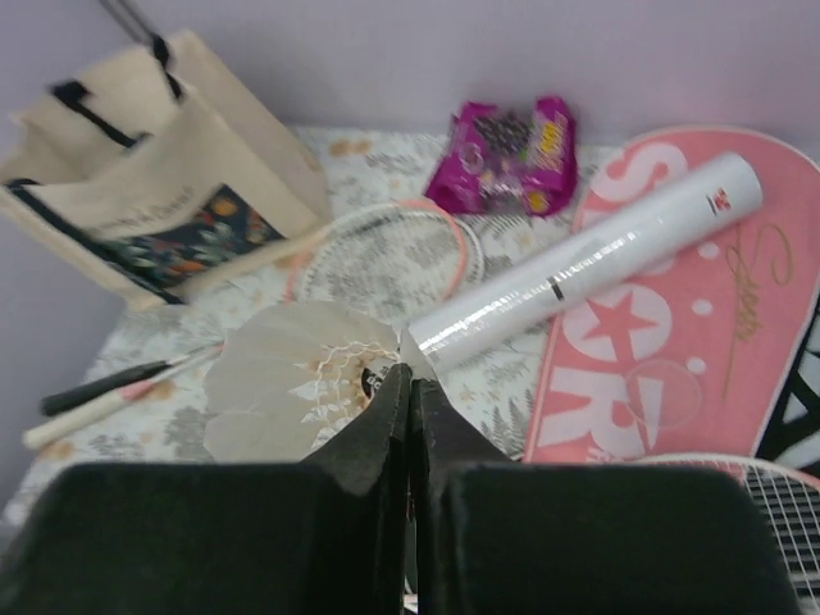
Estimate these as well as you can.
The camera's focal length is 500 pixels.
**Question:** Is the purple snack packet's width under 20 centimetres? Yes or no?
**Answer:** yes

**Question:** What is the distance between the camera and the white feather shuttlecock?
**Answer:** about 16.4 centimetres

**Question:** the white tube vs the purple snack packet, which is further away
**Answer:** the purple snack packet

